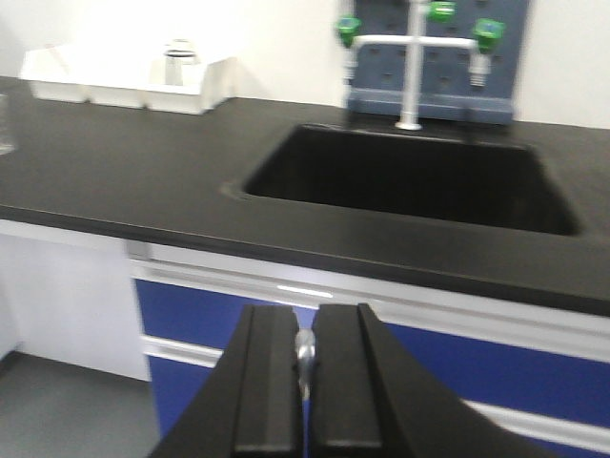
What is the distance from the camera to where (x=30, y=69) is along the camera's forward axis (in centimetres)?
118.1

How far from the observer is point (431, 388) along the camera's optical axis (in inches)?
3.37

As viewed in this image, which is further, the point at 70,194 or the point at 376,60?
the point at 376,60

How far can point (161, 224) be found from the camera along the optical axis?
2.137ft

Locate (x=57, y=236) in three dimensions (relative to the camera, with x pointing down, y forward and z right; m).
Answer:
(0.031, 0.676, -0.354)

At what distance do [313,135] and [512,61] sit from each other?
489mm

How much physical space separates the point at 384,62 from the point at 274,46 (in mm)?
290

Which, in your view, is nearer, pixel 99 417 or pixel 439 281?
pixel 439 281

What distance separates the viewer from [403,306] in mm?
606

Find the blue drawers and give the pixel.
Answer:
[457,363]

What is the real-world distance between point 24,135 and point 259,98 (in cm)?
57.8

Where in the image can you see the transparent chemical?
(305, 359)

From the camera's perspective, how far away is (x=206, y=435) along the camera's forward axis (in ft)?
0.248

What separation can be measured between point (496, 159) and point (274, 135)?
1.539 ft

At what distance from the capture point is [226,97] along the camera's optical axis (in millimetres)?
1268

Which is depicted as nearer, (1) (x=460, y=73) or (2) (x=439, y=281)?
(2) (x=439, y=281)

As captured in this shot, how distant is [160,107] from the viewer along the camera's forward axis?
1138 mm

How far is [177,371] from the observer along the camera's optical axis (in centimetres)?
77.2

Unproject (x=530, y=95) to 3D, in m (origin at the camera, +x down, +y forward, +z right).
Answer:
(-0.286, 1.143, 0.541)
